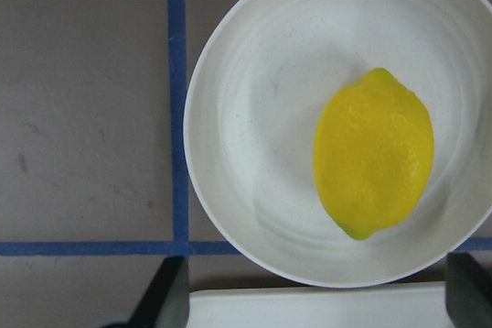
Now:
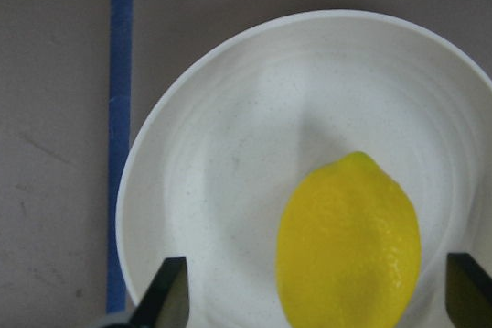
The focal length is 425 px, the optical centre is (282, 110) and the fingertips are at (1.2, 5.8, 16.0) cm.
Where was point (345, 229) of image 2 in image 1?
[371, 123]
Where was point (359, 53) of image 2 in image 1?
out of view
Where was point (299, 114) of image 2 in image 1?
[327, 43]
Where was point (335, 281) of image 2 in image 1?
[365, 165]
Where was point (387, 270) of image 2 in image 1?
[406, 154]
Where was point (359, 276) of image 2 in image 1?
[384, 159]
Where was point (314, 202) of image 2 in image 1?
[344, 106]
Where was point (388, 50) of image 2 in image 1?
out of view
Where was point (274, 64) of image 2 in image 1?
[304, 1]
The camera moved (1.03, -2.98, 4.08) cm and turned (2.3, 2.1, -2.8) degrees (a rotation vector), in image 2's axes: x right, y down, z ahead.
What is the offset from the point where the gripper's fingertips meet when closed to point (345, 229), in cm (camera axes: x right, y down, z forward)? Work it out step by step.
In image 1: (371, 123)
Lens distortion: small
Without the rotation = (371, 123) rotated by (-2.3, -2.1, 2.8) degrees = (354, 144)
Disparity in y = 144 - 229 = -85 px
Pixels from centre = 144 - 110 = 34 px
Depth = (focal length * move down - pixels from centre * move ahead) / disparity = (425 * (-2.98) - 34 * 4.08) / (-85) = (-1266.5 - 138.72) / (-85) = -1405.22 / (-85) = 16.5 cm
Right of the camera = (x - centre x) * depth / focal length = (345 - 282) * 16.5 / 425 = 2.4 cm
Down from the camera = (y - centre y) * depth / focal length = (229 - 110) * 16.5 / 425 = 4.6 cm
Offset = (right, down, depth) - fingertips = (2.4, 4.6, 16.5) - (1.2, 5.8, 16.0) = (1.2, -1.2, 0.5) cm
Would closing now pinch that exact spot? maybe
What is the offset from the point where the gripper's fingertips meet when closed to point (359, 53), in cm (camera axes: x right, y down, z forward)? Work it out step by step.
In image 1: out of view, so can't triangulate
Depth ~ 20.4 cm
Right of the camera = (x - centre x) * depth / focal length = (359 - 282) * 20.4 / 425 = 3.7 cm
Down from the camera = (y - centre y) * depth / focal length = (53 - 110) * 20.4 / 425 = -2.7 cm
Offset = (right, down, depth) - fingertips = (3.7, -2.7, 20.4) - (1.2, 5.8, 16.0) = (2.5, -8.5, 4.4) cm
Would closing now pinch that exact spot? no
